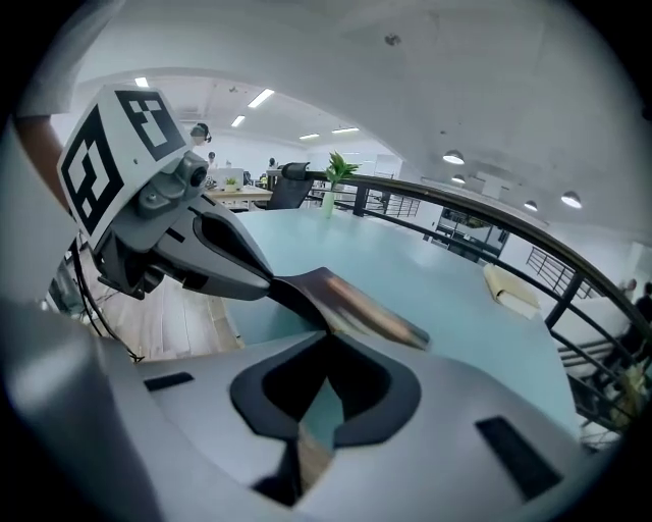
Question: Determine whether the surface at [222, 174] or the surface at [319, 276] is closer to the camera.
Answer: The surface at [319, 276]

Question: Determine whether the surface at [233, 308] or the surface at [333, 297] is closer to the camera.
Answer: The surface at [233, 308]

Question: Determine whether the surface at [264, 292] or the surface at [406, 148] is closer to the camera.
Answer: The surface at [264, 292]

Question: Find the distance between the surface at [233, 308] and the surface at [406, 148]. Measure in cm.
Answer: 539.7cm

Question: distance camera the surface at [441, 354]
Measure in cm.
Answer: 16.3cm

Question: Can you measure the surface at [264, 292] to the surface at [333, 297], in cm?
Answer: 13.5cm

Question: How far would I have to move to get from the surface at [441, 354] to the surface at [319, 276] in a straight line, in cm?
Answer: 23.4cm

